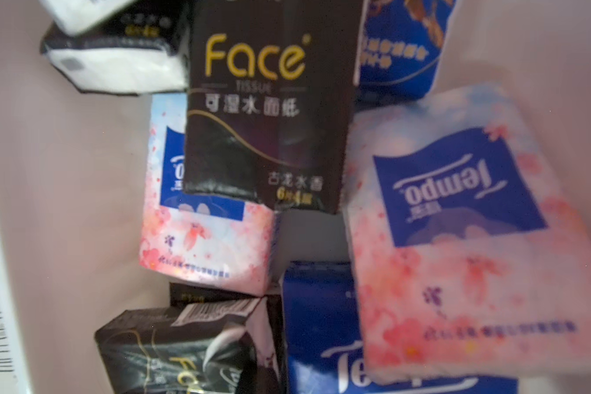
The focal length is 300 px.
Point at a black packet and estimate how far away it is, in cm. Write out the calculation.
Position in the image: (279, 18)
Opposite edges: (191, 80), (356, 87)
Size in the image = √((356 − 191)² + (87 − 80)²) = 165 px
True size ≈ 4.2 cm
Depth = focal length × true size ÷ size in the image = 300 × 4.2 ÷ 165 = 7.6 cm
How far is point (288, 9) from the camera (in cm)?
7.1
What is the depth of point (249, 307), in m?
0.10
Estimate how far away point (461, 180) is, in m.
0.08
